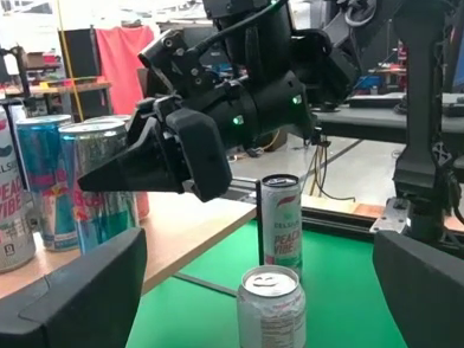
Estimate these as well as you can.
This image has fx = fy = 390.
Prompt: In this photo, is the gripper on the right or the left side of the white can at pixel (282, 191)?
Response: Left

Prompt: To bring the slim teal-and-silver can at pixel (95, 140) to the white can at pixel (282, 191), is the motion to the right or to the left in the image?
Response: Right

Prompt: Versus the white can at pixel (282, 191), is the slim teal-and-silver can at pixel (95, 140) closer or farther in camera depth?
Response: Closer

